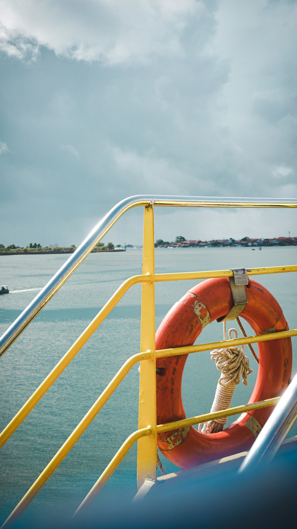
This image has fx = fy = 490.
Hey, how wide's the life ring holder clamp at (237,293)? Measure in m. 0.06 metres.
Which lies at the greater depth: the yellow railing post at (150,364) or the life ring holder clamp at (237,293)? The life ring holder clamp.
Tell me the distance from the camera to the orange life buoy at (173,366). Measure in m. 1.73 metres.
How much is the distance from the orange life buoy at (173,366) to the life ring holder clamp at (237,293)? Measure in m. 0.37 metres.
